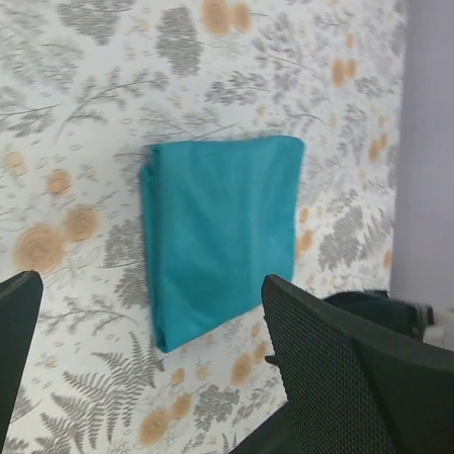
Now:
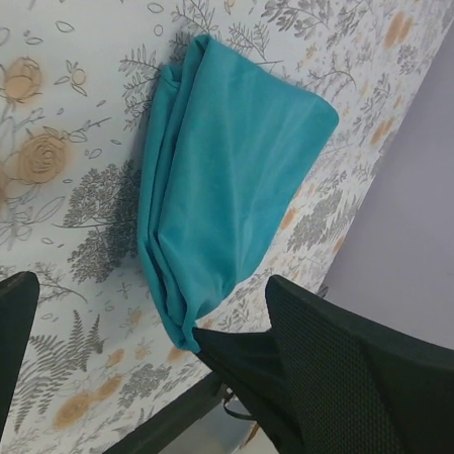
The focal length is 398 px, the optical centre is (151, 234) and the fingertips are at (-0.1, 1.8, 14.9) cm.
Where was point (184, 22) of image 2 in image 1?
[149, 123]
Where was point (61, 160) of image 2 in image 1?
[92, 223]
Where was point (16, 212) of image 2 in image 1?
[72, 260]
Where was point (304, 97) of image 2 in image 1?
[263, 143]
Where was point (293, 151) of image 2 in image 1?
[277, 181]
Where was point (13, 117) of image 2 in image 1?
[58, 203]
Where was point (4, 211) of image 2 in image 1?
[64, 260]
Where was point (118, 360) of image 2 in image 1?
[182, 379]
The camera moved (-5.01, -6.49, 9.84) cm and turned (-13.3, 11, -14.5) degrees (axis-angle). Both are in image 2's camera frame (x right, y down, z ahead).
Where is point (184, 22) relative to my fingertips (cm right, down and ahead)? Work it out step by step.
In image 1: (149, 123)
Lens distortion: small
With the camera's turn undone = (149, 123) rotated by (13.3, -11, 14.5) degrees = (112, 6)
Disparity in x = 112 − 184 = -72 px
Pixels from centre = 112 − 151 = -39 px
Depth = (focal length × move right − pixels from centre × move ahead) ÷ disparity = (398 × (-5.01) − (-39) × 9.84) ÷ (-72) = (-1993.98 − (-383.76)) ÷ (-72) = -1610.22 ÷ (-72) = 22.4 cm
Right of the camera = (x − centre x) × depth ÷ focal length = (184 − 151) × 22.4 ÷ 398 = 1.9 cm
Down from the camera = (y − centre y) × depth ÷ focal length = (22 − 234) × 22.4 ÷ 398 = -11.9 cm
From the fingertips = (right, down, depth) − fingertips = (1.9, -11.9, 22.4) − (-0.1, 1.8, 14.9) = (2.0, -13.7, 7.5) cm
Between the fingers? no
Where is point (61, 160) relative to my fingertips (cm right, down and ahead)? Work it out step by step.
In image 1: (92, 223)
Lens distortion: small
With the camera's turn undone = (92, 223) rotated by (13.3, -11, 14.5) degrees = (25, 100)
Disparity in y = 100 − 160 = -60 px
Pixels from centre = 100 − 234 = -134 px
Depth = (focal length × move down − pixels from centre × move ahead) ÷ disparity = (398 × (-6.49) − (-134) × 9.84) ÷ (-60) = (-2583.02 − (-1318.56)) ÷ (-60) = -1264.46 ÷ (-60) = 21.1 cm
Right of the camera = (x − centre x) × depth ÷ focal length = (61 − 151) × 21.1 ÷ 398 = -4.8 cm
Down from the camera = (y − centre y) × depth ÷ focal length = (160 − 234) × 21.1 ÷ 398 = -3.9 cm
From the fingertips = (right, down, depth) − fingertips = (-4.8, -3.9, 21.1) − (-0.1, 1.8, 14.9) = (-4.7, -5.7, 6.2) cm
Between the fingers? no
